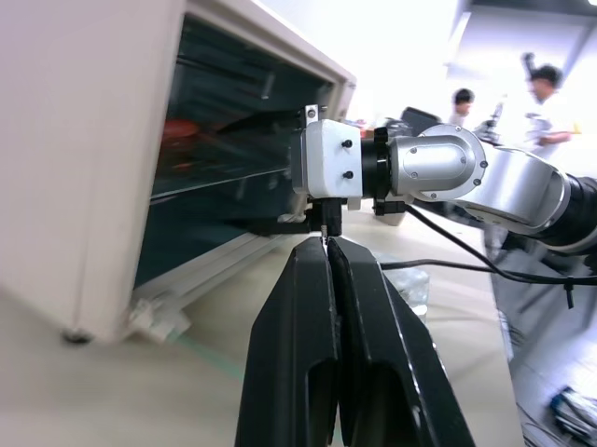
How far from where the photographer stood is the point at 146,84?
0.459 ft

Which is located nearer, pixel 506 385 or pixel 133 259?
pixel 133 259

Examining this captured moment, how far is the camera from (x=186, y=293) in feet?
0.716

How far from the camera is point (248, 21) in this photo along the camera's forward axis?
0.593 ft

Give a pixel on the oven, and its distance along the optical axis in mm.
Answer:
[103,141], 152 mm

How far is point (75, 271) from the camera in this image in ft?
0.583

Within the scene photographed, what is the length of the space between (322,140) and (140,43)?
0.132 m

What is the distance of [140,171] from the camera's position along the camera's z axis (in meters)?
0.152

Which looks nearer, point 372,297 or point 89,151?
point 372,297

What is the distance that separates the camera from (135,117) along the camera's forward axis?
0.145 meters

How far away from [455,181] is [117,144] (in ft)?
0.705

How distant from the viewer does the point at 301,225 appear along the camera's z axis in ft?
1.040

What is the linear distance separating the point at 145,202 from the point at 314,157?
12.3 centimetres

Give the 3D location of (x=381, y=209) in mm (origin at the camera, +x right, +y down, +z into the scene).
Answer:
(67, -13, 295)

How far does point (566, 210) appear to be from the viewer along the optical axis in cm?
27.6

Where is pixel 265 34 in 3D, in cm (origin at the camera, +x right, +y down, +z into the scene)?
(-1.8, -10.6, 20.3)

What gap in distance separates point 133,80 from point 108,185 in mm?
46

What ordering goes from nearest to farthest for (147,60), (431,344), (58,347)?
(431,344) < (147,60) < (58,347)
